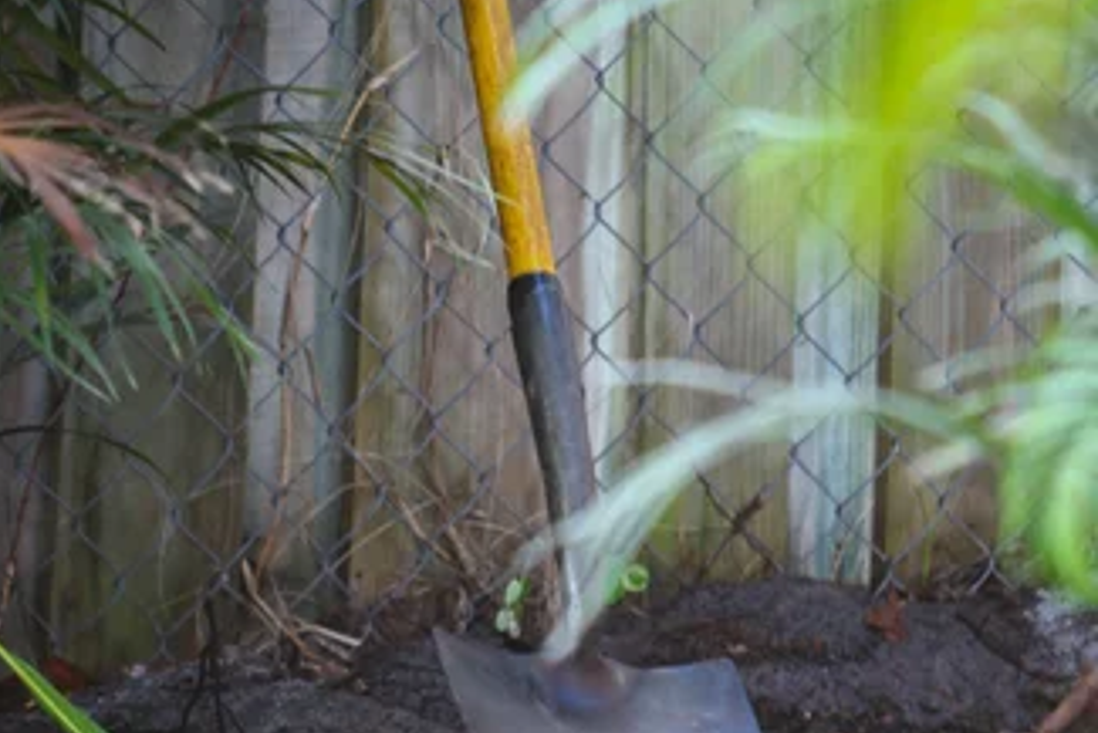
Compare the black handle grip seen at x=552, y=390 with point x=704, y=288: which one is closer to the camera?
The black handle grip seen at x=552, y=390

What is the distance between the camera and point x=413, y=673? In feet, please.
7.4 feet

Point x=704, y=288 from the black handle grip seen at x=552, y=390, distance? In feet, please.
1.2 feet

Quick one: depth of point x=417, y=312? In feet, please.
7.8 feet

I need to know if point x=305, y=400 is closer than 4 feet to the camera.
No

